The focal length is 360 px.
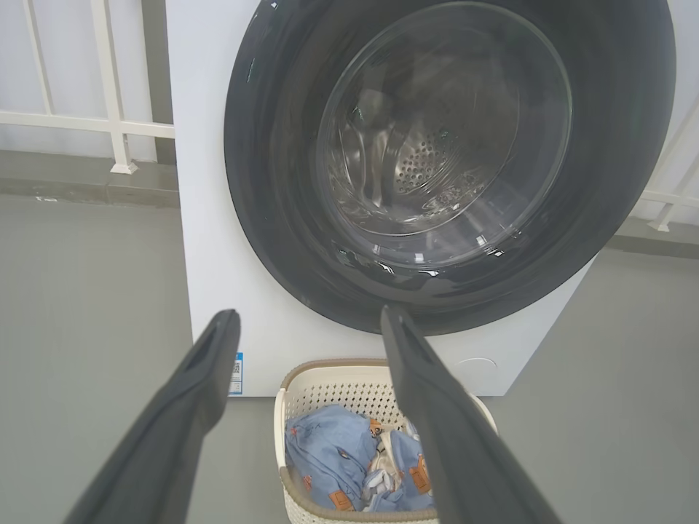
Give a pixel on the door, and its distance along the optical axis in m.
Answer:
[262, 183], 0.369 m

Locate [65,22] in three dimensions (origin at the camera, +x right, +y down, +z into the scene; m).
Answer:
(-0.783, -0.666, 0.892)

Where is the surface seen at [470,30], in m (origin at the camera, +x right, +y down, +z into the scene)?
(0.123, -0.237, 0.371)

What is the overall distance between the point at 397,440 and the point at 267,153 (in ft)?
1.415

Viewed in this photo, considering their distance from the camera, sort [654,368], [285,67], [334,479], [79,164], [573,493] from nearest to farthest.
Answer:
[285,67] < [334,479] < [573,493] < [654,368] < [79,164]

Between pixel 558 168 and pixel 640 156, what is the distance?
3.16 inches

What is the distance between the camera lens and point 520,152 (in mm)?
470

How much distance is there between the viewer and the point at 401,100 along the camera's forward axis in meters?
0.424

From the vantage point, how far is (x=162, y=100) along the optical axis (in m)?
1.046

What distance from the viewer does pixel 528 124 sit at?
17.50 inches

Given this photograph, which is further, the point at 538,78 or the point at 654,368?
the point at 654,368

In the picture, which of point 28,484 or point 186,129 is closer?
point 186,129

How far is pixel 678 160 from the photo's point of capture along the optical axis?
1.442 m

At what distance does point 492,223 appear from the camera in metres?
0.514

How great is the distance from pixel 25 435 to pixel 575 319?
1244 millimetres

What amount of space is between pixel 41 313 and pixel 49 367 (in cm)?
15.4

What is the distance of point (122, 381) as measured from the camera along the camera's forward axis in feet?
1.939

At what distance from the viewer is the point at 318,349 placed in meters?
0.567
